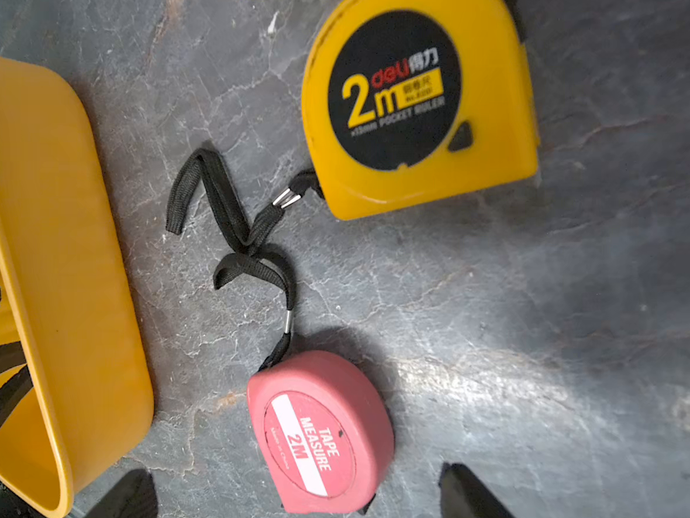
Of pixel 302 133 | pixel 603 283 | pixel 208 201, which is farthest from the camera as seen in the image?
pixel 208 201

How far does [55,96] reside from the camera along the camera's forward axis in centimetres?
19.1

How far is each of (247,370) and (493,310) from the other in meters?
0.118

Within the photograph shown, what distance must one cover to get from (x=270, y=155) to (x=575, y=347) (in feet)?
0.395

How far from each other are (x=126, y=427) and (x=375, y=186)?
0.200m

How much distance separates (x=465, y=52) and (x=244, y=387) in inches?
6.46

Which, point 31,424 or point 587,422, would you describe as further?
point 31,424

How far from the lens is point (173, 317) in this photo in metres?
0.210

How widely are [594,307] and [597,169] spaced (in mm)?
35

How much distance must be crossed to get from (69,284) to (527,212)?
0.202m

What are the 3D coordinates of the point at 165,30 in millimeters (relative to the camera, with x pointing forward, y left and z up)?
(171, 81, 95)

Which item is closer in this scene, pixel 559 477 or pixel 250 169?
pixel 559 477

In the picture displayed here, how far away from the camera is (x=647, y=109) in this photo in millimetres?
105

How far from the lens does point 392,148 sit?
108 mm

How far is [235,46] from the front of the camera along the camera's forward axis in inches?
6.12

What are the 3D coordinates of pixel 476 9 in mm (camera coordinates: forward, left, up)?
(93, -28, 51)

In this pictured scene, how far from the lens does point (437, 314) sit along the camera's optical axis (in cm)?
13.9

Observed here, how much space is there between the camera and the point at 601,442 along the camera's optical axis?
0.407 feet

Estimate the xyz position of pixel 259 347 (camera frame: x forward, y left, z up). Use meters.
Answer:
(0.183, 0.041, -0.039)

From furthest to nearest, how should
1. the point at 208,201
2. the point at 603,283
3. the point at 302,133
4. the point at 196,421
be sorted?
the point at 196,421
the point at 208,201
the point at 302,133
the point at 603,283

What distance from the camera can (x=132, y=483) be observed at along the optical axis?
0.077 meters

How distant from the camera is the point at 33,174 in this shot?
0.566 feet
